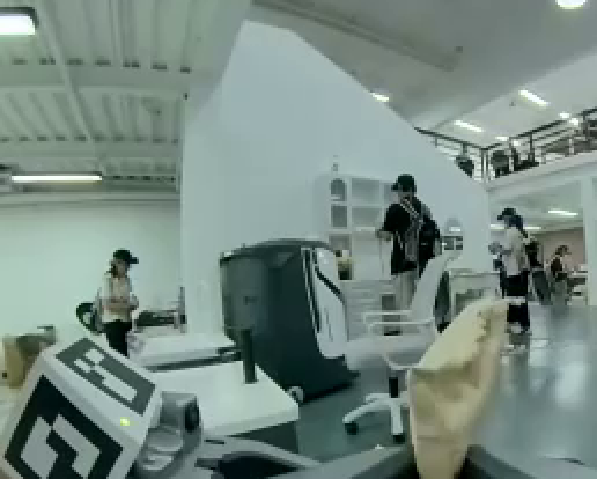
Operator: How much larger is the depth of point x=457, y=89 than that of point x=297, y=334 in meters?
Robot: 5.45 meters
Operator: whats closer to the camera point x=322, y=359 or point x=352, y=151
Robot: Point x=322, y=359
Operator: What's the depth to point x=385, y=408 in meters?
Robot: 1.75 meters
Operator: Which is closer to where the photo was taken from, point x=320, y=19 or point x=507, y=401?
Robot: Point x=507, y=401
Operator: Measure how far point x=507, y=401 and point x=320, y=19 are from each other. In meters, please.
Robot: 6.86 meters
